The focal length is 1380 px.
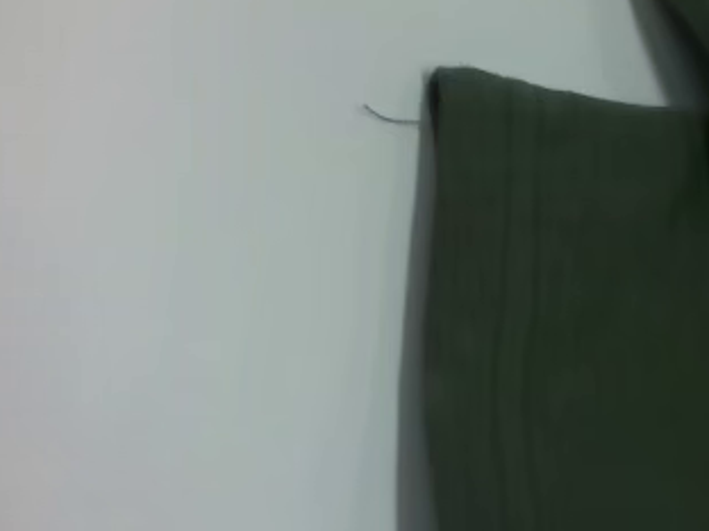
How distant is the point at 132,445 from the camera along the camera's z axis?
199 mm

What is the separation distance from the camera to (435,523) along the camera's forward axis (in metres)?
0.213

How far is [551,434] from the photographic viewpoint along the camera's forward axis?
228 mm

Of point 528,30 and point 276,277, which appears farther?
point 528,30

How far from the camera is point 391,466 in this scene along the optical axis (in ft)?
0.702

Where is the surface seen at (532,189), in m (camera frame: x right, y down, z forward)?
(0.032, -0.014, 0.250)

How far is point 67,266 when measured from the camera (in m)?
0.207

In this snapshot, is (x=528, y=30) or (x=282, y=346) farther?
(x=528, y=30)

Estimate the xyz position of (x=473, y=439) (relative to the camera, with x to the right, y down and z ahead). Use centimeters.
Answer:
(1.9, 2.8, 22.1)

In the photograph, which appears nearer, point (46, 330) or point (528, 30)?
point (46, 330)

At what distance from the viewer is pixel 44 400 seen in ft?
0.645

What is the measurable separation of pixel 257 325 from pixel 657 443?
74 mm

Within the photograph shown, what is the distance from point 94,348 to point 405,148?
0.069 meters

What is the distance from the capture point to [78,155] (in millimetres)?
216

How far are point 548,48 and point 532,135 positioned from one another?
0.068ft

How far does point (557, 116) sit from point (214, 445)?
9.8 centimetres

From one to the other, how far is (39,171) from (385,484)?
7.0 cm

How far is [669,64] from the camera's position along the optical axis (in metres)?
0.278

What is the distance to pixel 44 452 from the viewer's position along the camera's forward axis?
19.3cm

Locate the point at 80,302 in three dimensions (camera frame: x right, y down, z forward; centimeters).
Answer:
(-4.0, 0.6, 20.5)

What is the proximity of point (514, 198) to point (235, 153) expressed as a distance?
52 millimetres
